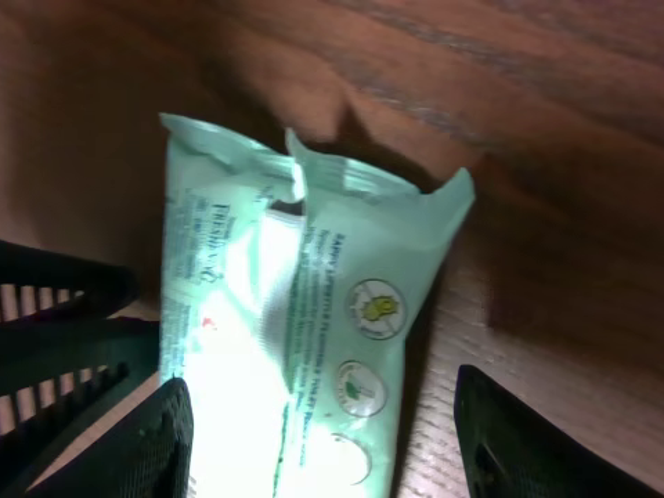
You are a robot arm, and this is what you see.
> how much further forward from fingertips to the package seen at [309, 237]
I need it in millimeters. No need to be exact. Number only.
25
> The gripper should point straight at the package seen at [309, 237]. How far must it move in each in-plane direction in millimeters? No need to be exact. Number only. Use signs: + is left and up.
[1, 29]
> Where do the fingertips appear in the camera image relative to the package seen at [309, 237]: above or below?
below
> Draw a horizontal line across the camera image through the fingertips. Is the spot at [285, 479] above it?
no
